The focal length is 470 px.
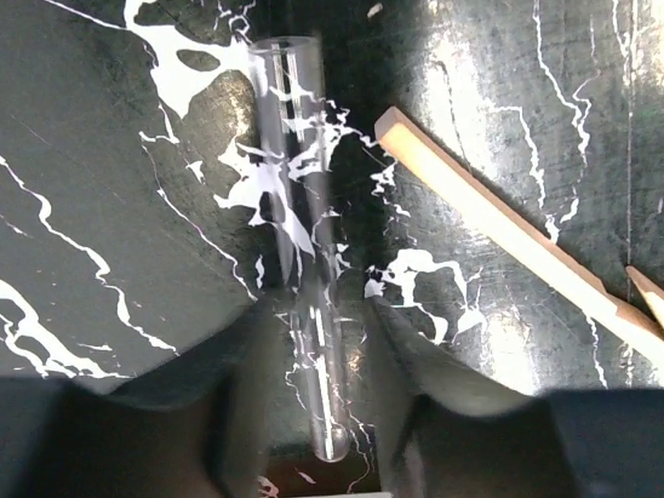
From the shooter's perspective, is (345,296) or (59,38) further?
(345,296)

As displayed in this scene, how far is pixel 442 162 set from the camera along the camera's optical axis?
0.364ft

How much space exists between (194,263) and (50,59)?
0.066 meters

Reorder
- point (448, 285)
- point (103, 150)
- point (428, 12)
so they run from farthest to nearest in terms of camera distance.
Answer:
1. point (448, 285)
2. point (103, 150)
3. point (428, 12)

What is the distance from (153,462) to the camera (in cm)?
4.6

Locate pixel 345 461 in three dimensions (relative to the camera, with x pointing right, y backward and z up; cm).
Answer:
(0.6, -20.0, -8.9)

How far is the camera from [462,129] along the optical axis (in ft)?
0.392

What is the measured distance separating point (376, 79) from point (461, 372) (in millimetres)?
70

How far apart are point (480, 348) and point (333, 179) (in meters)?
0.080

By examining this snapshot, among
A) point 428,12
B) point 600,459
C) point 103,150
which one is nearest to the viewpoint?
point 600,459

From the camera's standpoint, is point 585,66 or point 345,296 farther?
point 345,296

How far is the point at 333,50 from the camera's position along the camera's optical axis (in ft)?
0.359

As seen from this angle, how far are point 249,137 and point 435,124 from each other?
0.157ft

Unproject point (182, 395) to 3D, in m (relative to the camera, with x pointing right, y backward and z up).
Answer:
(-0.021, -0.067, -0.021)

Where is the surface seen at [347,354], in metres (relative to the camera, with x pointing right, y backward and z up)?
(0.005, -0.165, -0.036)

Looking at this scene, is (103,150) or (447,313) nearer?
(103,150)

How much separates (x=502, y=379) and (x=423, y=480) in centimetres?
11.9

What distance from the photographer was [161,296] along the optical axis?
0.152m

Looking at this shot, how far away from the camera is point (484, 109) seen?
0.116 meters

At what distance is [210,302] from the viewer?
153 millimetres

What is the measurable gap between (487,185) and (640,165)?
40mm

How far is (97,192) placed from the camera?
13.2 centimetres

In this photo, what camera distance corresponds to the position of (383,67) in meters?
0.112
